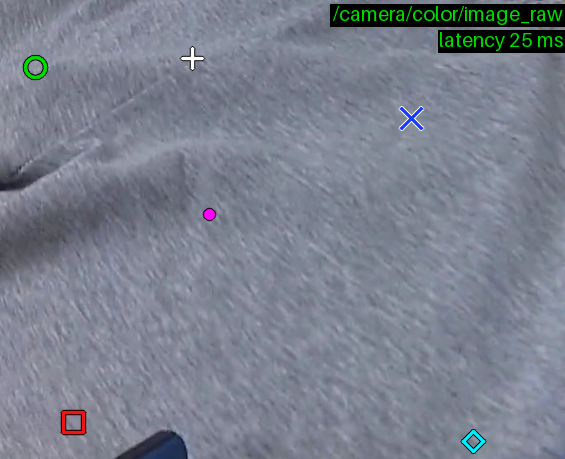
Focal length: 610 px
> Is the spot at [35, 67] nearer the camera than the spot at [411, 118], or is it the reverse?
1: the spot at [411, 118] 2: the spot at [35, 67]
1
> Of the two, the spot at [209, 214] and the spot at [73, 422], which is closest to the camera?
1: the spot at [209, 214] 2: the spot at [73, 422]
2
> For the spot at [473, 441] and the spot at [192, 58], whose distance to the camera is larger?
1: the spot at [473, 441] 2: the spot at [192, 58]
2
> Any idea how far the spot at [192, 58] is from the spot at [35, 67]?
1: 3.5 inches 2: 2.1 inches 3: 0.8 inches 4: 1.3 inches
1
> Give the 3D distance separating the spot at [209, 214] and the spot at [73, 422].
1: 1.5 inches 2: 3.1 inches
2
